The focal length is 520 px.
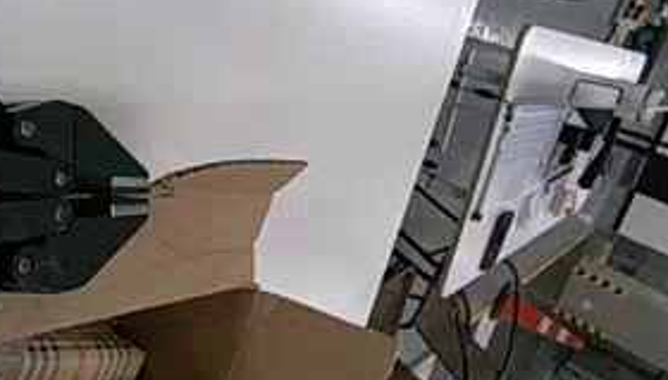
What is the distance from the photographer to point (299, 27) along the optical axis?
0.337 metres

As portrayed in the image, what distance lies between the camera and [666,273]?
27.452 feet

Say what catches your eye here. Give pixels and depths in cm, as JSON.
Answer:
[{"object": "orange traffic cone", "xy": [542, 319], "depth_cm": 448.5}]

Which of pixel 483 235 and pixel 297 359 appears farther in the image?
pixel 483 235

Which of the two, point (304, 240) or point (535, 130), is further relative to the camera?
point (535, 130)

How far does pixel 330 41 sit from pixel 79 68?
171 mm

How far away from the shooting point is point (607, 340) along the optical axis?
8.135 meters

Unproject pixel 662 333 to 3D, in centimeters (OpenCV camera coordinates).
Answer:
(451.7, 197.4, 684.3)

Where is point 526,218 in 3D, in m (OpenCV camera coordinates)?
(0.521, 0.078, 1.376)

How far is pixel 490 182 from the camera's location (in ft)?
3.407

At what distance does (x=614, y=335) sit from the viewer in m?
7.267

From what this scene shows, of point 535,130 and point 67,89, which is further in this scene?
point 535,130

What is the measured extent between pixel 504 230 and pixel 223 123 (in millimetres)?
1058

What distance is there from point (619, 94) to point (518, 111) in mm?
424

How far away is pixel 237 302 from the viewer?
25.9 cm

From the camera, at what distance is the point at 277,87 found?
34.5 centimetres

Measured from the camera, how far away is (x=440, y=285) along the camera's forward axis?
3.644 ft

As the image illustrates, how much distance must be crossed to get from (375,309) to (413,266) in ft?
0.630
